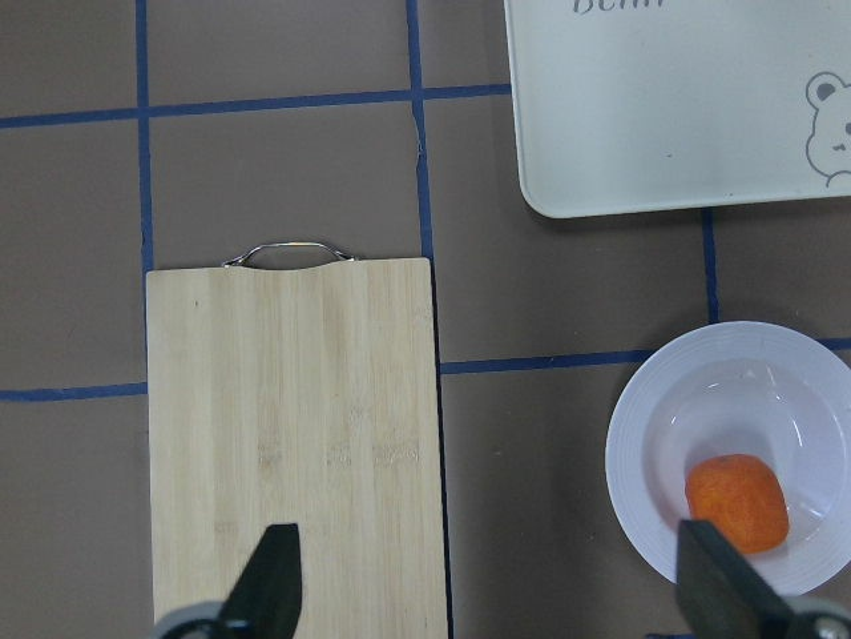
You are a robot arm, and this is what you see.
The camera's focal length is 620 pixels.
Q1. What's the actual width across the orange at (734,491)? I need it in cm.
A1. 7.0 centimeters.

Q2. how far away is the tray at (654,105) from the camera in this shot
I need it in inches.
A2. 21.2 inches.

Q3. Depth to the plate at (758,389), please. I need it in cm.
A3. 51.6 centimeters.

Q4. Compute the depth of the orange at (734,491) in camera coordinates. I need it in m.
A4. 0.469 meters.

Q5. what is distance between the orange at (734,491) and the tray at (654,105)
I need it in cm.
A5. 32.7 centimeters.

